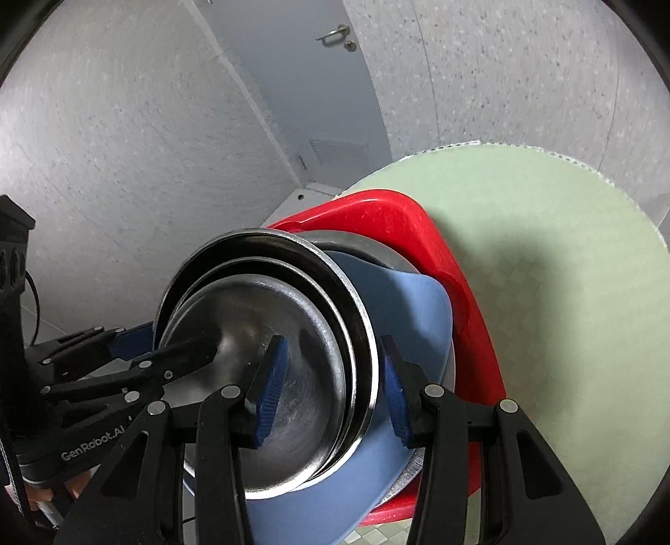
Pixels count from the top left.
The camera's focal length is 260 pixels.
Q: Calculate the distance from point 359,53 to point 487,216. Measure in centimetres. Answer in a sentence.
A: Point 359,53 and point 487,216 sit about 88.8cm from each other.
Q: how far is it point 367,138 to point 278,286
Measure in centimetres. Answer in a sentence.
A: The Euclidean distance from point 367,138 to point 278,286 measures 119.3cm.
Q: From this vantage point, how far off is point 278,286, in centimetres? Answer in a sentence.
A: The z-distance from the camera to point 278,286 is 13.6cm.
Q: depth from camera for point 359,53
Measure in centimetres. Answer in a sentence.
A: The z-distance from the camera to point 359,53 is 70.2cm.
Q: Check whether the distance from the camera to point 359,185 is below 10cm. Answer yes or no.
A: No.
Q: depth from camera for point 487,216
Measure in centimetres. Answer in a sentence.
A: Point 487,216 lies at roughly 24.3cm from the camera.
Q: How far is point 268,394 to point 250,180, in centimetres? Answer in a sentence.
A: Going straight from point 268,394 to point 250,180 covers 170.5cm.
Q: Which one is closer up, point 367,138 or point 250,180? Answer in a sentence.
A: Checking point 367,138 against point 250,180, the one with less depth is point 367,138.
